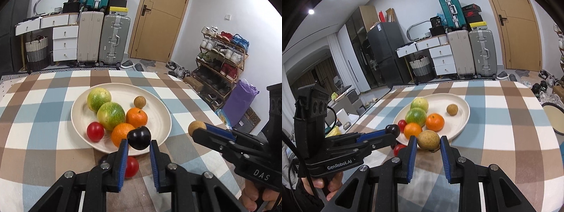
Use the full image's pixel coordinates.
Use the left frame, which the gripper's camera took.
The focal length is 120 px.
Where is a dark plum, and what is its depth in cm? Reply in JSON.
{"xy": [139, 137], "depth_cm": 13.0}
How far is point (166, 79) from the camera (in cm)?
56.0
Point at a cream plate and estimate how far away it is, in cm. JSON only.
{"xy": [160, 114], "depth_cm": 32.2}
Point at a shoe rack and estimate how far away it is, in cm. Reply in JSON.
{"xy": [220, 62], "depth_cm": 146.4}
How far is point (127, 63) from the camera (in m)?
1.905
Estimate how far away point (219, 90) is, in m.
1.489
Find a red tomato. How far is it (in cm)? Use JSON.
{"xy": [95, 132], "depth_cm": 20.8}
